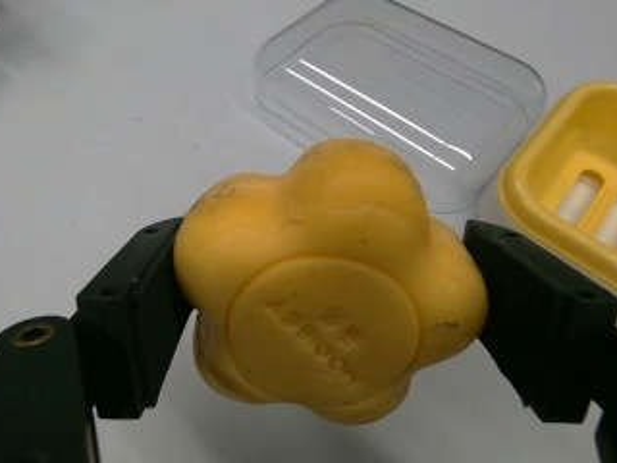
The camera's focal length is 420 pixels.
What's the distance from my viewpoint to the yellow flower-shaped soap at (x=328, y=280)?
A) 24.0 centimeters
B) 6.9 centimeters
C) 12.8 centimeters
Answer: B
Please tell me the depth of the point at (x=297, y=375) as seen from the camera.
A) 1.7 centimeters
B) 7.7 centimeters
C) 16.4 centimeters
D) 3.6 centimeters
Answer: B
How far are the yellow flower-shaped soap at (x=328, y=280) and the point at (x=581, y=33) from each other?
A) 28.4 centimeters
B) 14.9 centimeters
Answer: A
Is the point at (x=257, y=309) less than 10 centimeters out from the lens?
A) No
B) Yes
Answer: B
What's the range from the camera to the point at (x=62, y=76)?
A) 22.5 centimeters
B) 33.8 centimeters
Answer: A
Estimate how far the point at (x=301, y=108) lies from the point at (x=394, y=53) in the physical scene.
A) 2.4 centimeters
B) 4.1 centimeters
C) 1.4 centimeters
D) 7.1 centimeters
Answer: D
